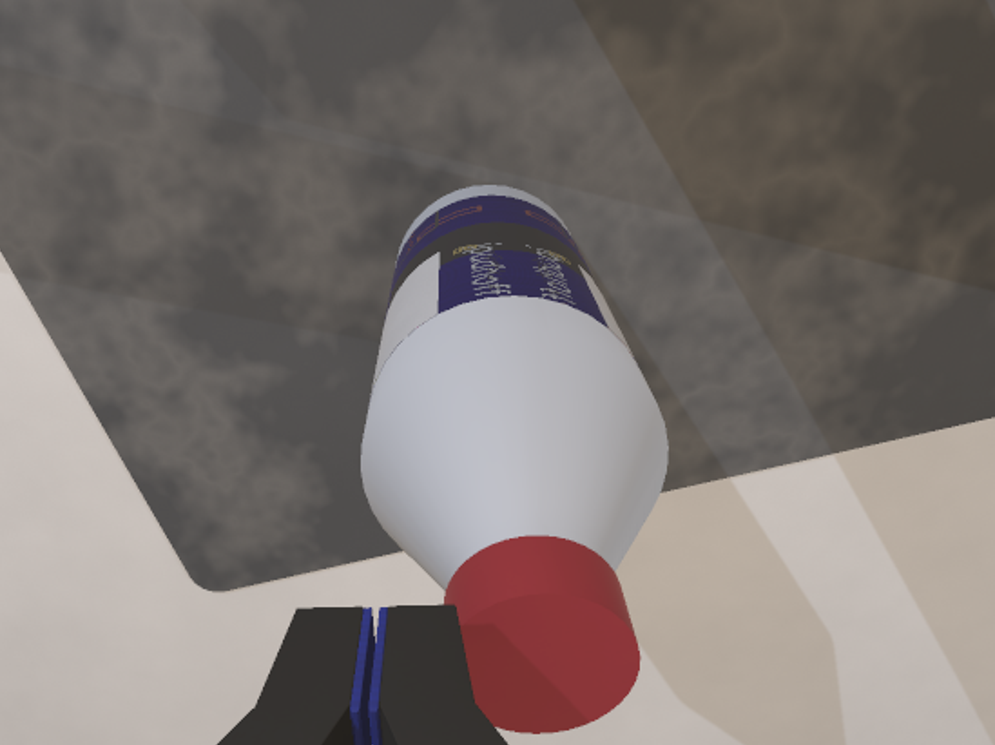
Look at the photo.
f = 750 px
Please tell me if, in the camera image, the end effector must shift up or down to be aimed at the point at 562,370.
up
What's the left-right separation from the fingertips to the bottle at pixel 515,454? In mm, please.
right by 22
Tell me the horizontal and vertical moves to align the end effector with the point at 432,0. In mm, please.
right by 5, then up by 84
